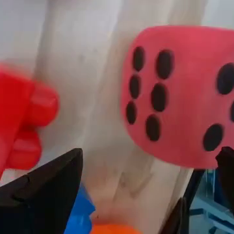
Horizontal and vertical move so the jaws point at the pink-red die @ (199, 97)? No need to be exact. 2 centimeters to the right, 3 centimeters up
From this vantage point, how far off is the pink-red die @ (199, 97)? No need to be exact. 10 centimeters
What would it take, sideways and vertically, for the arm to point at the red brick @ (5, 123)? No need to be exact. 8 centimeters to the left, 1 centimeter up
